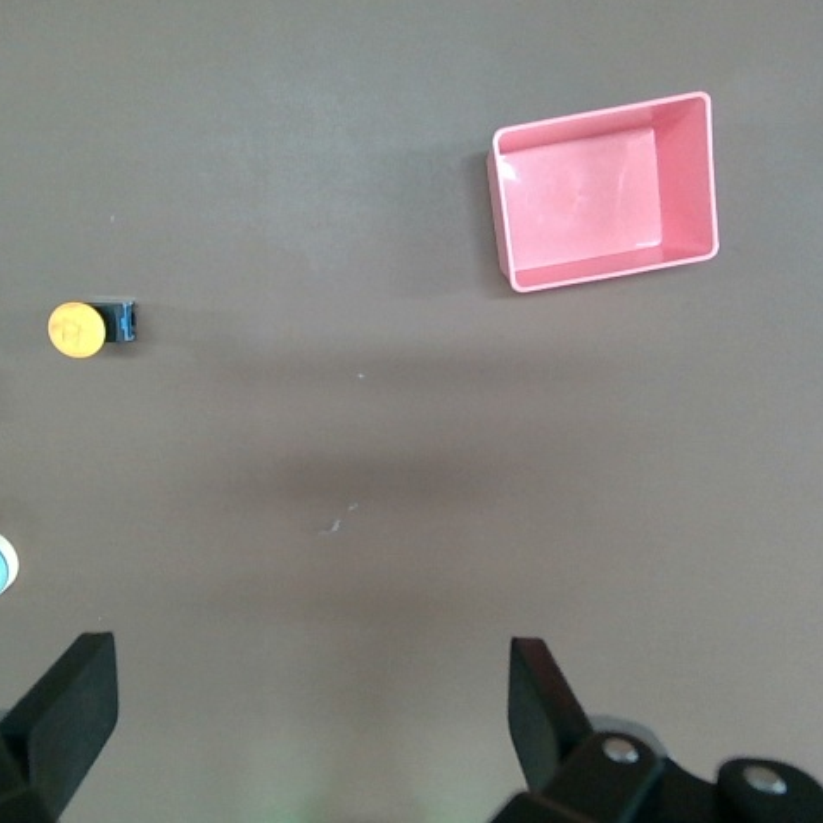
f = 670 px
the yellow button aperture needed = 3.8 cm
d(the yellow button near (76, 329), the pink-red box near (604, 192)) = 40.4 cm
